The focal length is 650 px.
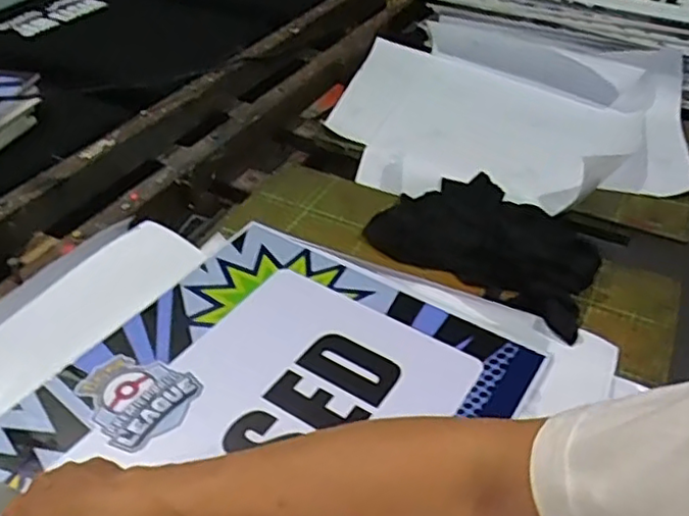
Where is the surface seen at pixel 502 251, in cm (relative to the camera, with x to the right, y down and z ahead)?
(20.4, -0.9, 84.4)

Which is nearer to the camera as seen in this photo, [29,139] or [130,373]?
[130,373]

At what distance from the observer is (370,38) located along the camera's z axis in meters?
1.380

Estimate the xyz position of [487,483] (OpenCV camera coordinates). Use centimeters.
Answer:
(7.6, 12.0, 34.8)

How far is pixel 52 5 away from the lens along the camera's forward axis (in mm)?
1496

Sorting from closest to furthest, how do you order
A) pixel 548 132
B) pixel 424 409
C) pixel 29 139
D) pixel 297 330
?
pixel 424 409 < pixel 297 330 < pixel 29 139 < pixel 548 132

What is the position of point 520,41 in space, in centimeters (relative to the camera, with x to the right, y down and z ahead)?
(34.7, -42.9, 129.2)

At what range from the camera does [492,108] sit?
4.664ft

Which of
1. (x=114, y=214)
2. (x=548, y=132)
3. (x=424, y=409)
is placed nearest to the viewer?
(x=424, y=409)

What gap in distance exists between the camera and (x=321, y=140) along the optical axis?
1.106 m

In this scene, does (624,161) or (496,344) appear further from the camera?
(624,161)

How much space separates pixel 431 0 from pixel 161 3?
0.787 m

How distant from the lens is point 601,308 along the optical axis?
2.674ft

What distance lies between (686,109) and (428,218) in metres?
0.646

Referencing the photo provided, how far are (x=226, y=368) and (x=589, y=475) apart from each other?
0.471m

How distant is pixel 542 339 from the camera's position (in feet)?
2.484

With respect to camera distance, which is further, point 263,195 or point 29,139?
point 29,139

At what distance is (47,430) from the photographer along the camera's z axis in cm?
63.6

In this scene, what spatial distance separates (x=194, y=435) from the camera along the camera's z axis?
2.070 feet

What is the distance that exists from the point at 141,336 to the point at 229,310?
0.104 m

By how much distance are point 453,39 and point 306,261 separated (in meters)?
0.729

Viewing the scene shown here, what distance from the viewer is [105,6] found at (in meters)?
1.565

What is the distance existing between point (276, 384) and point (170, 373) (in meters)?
0.114
